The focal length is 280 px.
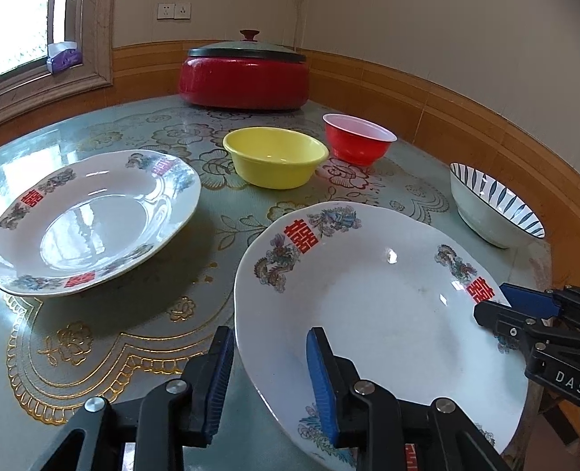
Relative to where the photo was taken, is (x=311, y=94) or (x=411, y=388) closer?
(x=411, y=388)

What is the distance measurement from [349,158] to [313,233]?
251 mm

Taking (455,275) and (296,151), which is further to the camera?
(296,151)

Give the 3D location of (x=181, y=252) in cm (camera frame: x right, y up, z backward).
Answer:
(-8.6, -1.2, -20.6)

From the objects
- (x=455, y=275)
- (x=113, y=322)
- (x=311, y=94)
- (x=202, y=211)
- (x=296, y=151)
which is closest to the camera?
(x=113, y=322)

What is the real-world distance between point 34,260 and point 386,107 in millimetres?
1484

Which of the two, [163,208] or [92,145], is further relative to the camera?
[92,145]

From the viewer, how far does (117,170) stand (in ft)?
0.79

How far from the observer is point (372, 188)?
1.157 feet

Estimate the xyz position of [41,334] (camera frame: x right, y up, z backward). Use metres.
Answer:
(-0.169, -0.063, -0.120)

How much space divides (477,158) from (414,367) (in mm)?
1220

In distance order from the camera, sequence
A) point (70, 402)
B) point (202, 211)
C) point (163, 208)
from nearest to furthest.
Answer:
point (70, 402) < point (163, 208) < point (202, 211)

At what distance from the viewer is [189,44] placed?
1083 mm

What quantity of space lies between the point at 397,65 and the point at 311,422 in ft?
4.88

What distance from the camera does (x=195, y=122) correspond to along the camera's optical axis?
1.545 ft

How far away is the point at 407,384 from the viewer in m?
0.13

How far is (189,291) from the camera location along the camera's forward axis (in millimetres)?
178

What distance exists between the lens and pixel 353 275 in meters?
0.19

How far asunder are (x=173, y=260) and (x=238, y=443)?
140mm

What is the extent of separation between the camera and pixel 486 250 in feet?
0.97

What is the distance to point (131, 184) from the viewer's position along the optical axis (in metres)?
0.24

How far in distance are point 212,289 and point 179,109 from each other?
529mm

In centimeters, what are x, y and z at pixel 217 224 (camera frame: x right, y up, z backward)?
(-6.4, 1.0, -23.9)
